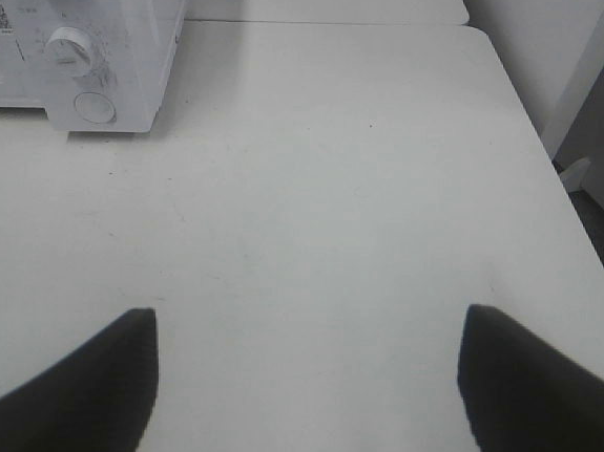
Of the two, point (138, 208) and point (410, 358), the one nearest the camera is point (410, 358).
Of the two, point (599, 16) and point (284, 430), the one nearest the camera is point (284, 430).
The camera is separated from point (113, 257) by 44 cm.
